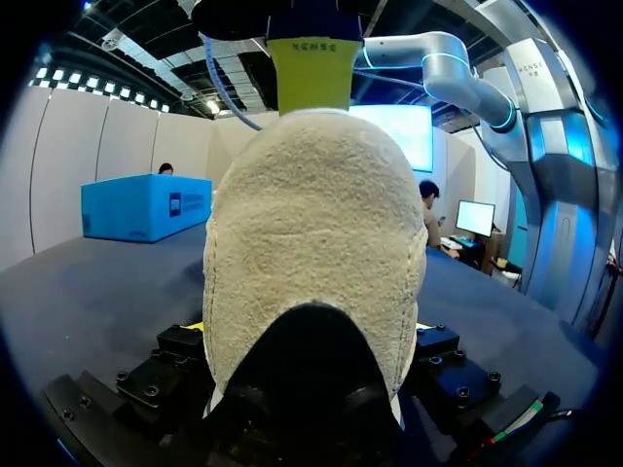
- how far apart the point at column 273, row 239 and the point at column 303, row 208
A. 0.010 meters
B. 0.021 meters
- A
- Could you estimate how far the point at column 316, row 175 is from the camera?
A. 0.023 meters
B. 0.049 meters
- B
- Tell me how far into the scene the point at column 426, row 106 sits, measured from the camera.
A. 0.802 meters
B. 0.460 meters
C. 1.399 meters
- C
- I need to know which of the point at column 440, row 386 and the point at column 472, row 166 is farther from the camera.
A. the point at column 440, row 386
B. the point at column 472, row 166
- B
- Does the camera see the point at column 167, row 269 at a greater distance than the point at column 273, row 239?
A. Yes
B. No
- A
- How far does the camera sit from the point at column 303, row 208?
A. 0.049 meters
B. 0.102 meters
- A
